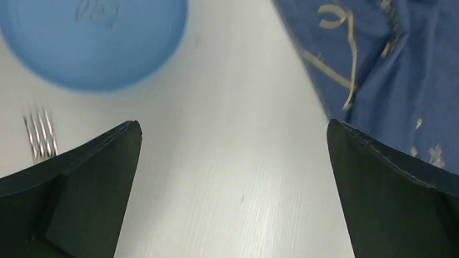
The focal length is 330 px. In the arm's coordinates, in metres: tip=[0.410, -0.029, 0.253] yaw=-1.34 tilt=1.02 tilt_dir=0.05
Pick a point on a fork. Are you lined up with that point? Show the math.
Fork: pixel (38, 125)
Where the gripper would land if it went straight down: (181, 127)
Gap right in the image ≈ -0.151 m
Gap up in the image ≈ 0.003 m
Image right, in the arm's axes = (cos(yaw), sin(yaw)) = (cos(-1.34), sin(-1.34)) = (0.229, -0.973)
Image up, in the arm's axes = (-sin(yaw), cos(yaw)) = (0.973, 0.229)
Move = gap right × image right + gap up × image up = -0.151 × (0.229, -0.973) + 0.003 × (0.973, 0.229) = (-0.032, 0.148) m
New position = tip + move = (0.410, -0.029) + (-0.032, 0.148) = (0.378, 0.119) m
Distance to move = √((-0.032)² + 0.148²) = 0.151 m
Lined up (within 0.02 m)? 0.151 ≥ 0.02, so no
